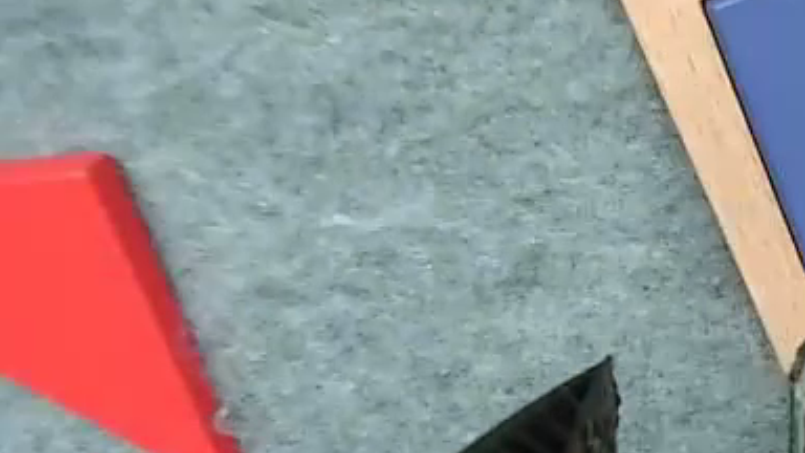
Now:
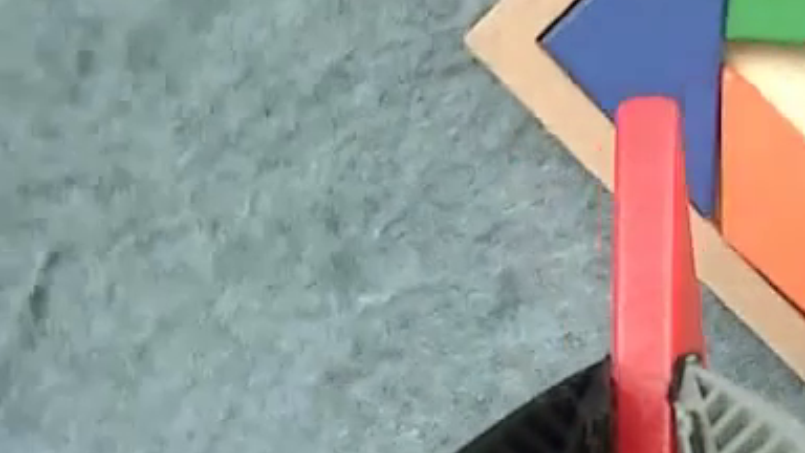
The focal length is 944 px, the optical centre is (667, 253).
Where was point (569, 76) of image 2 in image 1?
[721, 58]
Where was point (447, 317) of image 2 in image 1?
[440, 272]
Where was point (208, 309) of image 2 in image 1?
[127, 162]
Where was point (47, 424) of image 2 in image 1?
out of view
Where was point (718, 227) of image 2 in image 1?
out of view
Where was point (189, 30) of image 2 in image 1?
out of view
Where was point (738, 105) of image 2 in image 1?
out of view
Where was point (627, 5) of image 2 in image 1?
out of view
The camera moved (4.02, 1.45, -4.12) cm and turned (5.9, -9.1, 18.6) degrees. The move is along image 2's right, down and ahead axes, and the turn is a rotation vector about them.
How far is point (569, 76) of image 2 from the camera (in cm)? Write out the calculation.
In image 1: (721, 58)
Lens distortion: small
Corrected for the turn = (721, 58) rotated by (-5.9, 9.1, -18.6) degrees = (819, 123)
Disparity in x = 819 - 569 = 250 px
Pixels from centre = 819 - 667 = 152 px
Depth = (focal length · move right - pixels from centre · move ahead) / disparity = (944 · 4.02 - 152 · (-4.12)) / 250 = (3794.88 - (-626.24)) / 250 = 4421.12 / 250 = 17.7 cm
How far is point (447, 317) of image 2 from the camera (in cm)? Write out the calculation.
In image 1: (440, 272)
Lens distortion: small
Corrected for the turn = (440, 272) rotated by (-5.9, 9.1, -18.6) degrees = (623, 413)
Disparity in x = 623 - 447 = 176 px
Pixels from centre = 623 - 667 = -44 px
Depth = (focal length · move right - pixels from centre · move ahead) / disparity = (944 · 4.02 - (-44) · (-4.12)) / 176 = (3794.88 - 181.28) / 176 = 3613.6 / 176 = 20.5 cm
